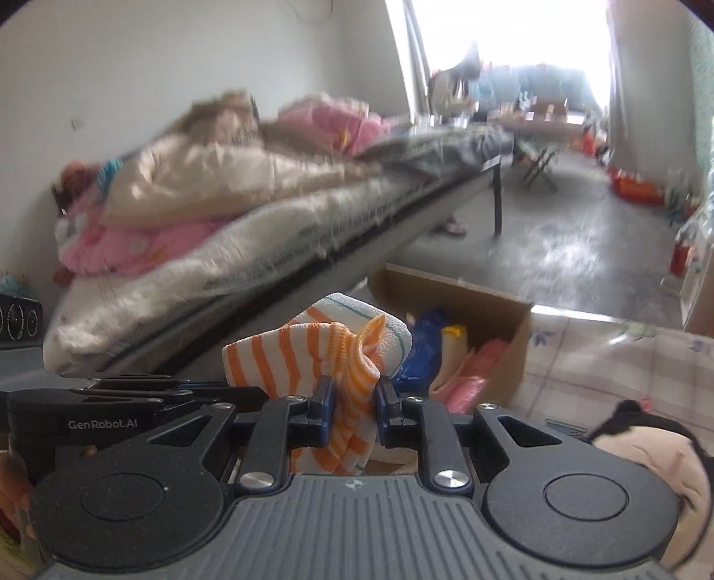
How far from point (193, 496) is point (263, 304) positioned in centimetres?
69.2

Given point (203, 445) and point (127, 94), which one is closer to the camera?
point (203, 445)

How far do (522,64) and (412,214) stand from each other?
3.27 m

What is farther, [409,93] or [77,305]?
[409,93]

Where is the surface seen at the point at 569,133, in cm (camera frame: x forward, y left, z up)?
(182.5, -156.5, 125.9)

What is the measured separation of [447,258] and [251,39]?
2400mm

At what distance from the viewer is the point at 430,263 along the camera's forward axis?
4.564 ft

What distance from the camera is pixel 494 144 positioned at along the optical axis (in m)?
1.06

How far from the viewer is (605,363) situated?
329 millimetres

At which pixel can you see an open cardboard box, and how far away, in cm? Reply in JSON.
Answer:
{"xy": [496, 307], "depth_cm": 33.6}

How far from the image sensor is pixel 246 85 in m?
2.15

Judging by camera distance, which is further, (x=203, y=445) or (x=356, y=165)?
(x=356, y=165)

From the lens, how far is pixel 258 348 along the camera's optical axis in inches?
6.40

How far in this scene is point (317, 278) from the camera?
2.668 feet

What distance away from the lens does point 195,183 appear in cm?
63.6

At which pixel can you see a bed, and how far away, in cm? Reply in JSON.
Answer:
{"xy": [232, 249], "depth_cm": 59.4}

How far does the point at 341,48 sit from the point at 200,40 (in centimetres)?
137.6

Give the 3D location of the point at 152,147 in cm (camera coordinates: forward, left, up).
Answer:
(72.9, 56.3, 44.0)

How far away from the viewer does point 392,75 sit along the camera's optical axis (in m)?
2.57
